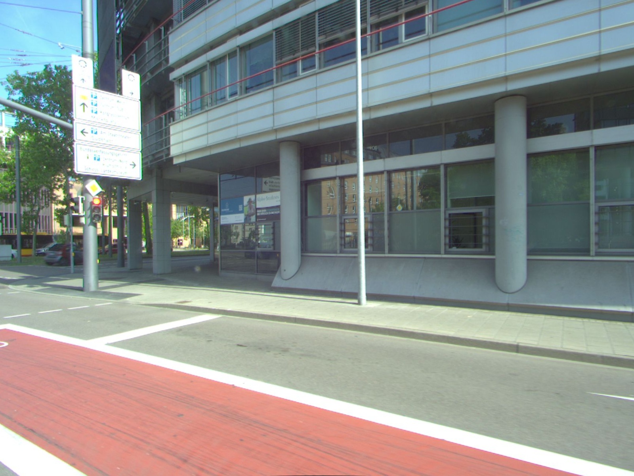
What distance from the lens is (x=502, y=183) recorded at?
26.8ft

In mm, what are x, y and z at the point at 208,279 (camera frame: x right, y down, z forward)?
(-4300, 1587, 15349)

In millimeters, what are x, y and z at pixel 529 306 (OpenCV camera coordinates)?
(4246, 1303, 7735)

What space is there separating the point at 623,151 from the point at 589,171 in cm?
67

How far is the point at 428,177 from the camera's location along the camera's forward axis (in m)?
11.4

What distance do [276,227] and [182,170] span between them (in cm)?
584

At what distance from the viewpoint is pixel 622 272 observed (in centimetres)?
744

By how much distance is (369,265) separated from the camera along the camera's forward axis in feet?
34.1

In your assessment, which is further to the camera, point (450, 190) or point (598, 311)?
point (450, 190)

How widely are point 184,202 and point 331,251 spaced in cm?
1530

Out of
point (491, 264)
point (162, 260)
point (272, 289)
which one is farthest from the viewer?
point (162, 260)

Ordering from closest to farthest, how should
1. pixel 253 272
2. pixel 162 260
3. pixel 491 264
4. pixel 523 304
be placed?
pixel 523 304
pixel 491 264
pixel 253 272
pixel 162 260

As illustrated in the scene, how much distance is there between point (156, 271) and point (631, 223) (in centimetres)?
1758

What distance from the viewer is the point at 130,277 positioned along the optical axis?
17309 mm

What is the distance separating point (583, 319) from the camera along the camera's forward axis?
726 centimetres

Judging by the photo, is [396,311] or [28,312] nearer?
[396,311]

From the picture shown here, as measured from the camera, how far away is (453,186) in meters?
9.81

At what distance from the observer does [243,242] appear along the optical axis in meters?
15.4

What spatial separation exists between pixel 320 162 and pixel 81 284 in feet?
35.2

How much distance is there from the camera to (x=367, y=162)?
10641 mm

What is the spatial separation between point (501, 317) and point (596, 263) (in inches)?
92.3

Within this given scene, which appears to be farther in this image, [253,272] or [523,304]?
[253,272]

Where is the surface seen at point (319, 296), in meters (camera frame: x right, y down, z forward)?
(0.05, 1.51, 10.44)
